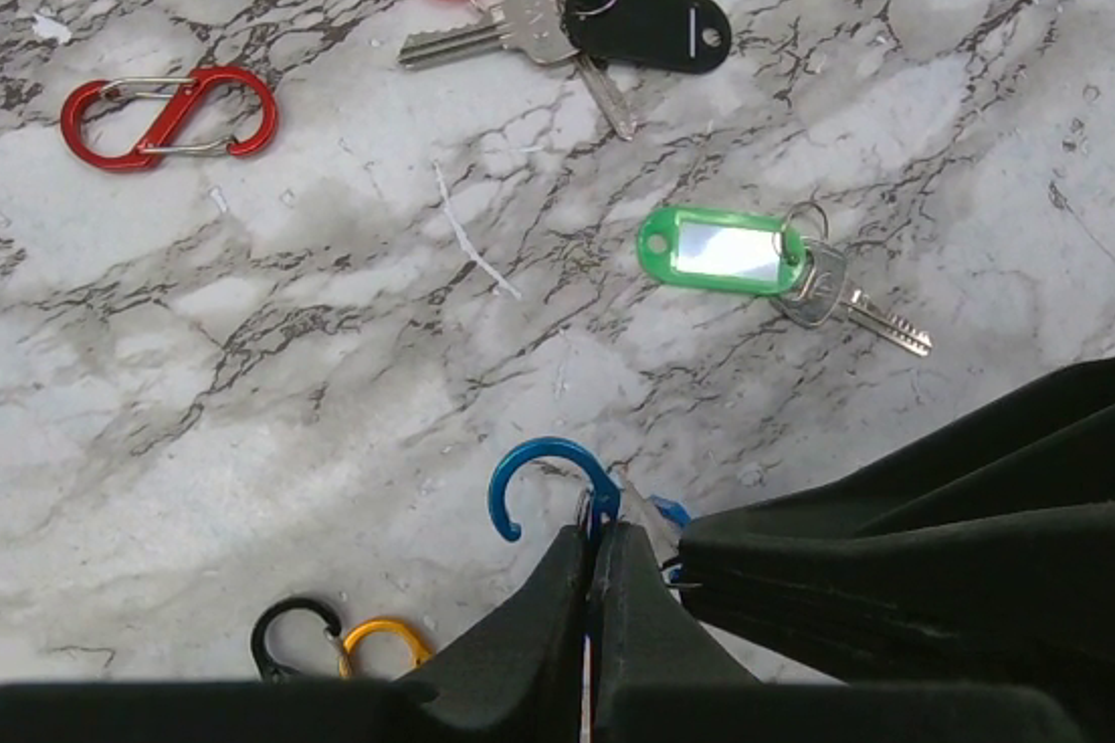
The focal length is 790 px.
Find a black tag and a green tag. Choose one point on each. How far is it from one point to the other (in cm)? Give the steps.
Black tag: at (659, 29), depth ≈ 22.0 cm
Green tag: at (691, 247), depth ≈ 22.4 cm
Gap in the image plane ≈ 6.1 cm
Depth gap = 22.4 − 22.0 = 0.4 cm
Distance = √(gap in the image plane² + depth gap²) = √(6.1² + 0.4²) = 6.1 cm
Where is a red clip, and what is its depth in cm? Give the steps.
Position in the image: (148, 152)
Opposite edges: (63, 132), (276, 106)
Apparent span = √((276 − 63)² + (132 − 106)²) = 215 px
Actual span ≈ 5.1 cm
Depth = focal length × actual span ÷ apparent span = 790 × 5.1 ÷ 215 = 18.7 cm
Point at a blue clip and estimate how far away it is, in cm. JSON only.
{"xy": [604, 499], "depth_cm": 14.8}
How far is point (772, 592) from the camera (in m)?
0.125
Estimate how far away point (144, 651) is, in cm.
20.2
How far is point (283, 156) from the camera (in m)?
0.208
